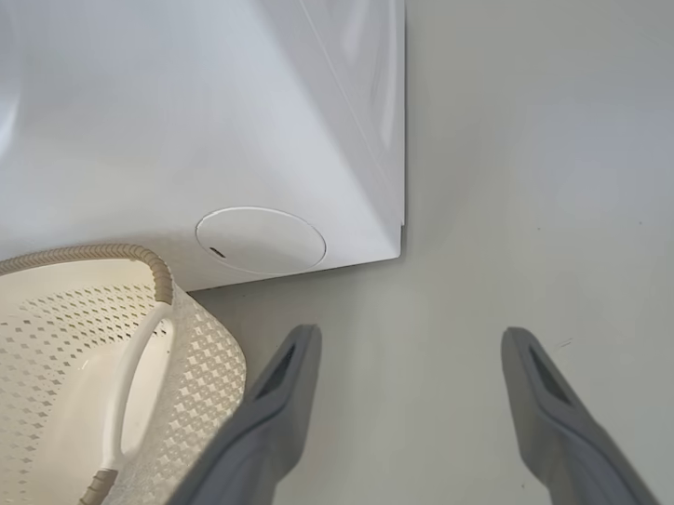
[request] How much distance separates the camera from the spot at pixel (565, 213)?
[A] 20 cm [B] 38 cm
[reply] B
[request] Give me the direct distance from the spot at pixel (621, 211) to the spot at pixel (276, 269).
[A] 30 cm [B] 14 cm
[reply] A
[request] Estimate the camera's range to the spot at pixel (276, 269).
[A] 79 cm [B] 43 cm [C] 23 cm
[reply] B
[request] Between the spot at pixel (621, 211) and the spot at pixel (115, 502), which is further from where the shot was taken?
[A] the spot at pixel (621, 211) [B] the spot at pixel (115, 502)
[reply] A
[request] Of the spot at pixel (63, 27) and the spot at pixel (589, 312), is the latter farther from the camera?
[A] Yes [B] No
[reply] A
[request] Camera distance of the spot at pixel (324, 282)?
[A] 45 cm [B] 26 cm
[reply] A
